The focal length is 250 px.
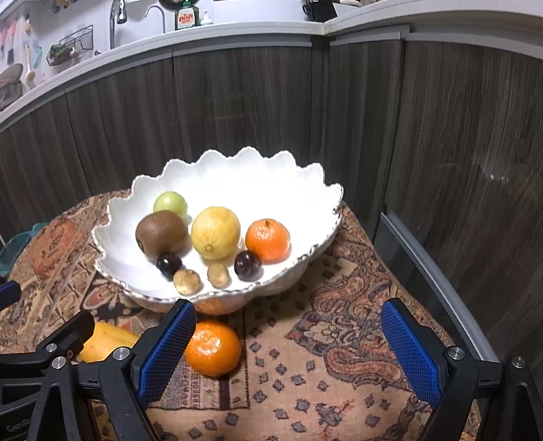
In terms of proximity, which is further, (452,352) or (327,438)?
(327,438)

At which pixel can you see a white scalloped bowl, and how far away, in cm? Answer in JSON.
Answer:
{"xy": [244, 170], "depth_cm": 37.5}

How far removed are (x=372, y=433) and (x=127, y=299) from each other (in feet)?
0.86

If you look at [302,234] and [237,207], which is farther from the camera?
[237,207]

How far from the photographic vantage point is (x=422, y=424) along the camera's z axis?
11.2 centimetres

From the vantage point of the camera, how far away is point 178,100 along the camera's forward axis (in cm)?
63.4

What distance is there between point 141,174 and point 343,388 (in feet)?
2.67

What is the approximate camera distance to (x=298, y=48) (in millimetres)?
588

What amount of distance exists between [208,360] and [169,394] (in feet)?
0.17

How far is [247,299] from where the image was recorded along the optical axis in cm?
18.3

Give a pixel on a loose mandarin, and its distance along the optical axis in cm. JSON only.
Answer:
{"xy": [213, 348], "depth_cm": 16.0}

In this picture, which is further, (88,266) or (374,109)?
(374,109)

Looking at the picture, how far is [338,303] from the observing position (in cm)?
21.9

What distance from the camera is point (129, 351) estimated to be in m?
0.07

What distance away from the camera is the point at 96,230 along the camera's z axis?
227 mm

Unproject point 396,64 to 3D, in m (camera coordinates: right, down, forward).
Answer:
(0.196, -0.256, 0.310)

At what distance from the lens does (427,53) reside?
24.0 cm

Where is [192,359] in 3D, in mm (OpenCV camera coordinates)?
(-60, 101, 158)

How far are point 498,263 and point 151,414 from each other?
36.3 centimetres

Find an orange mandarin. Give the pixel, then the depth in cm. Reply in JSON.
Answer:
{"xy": [266, 239], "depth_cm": 24.9}
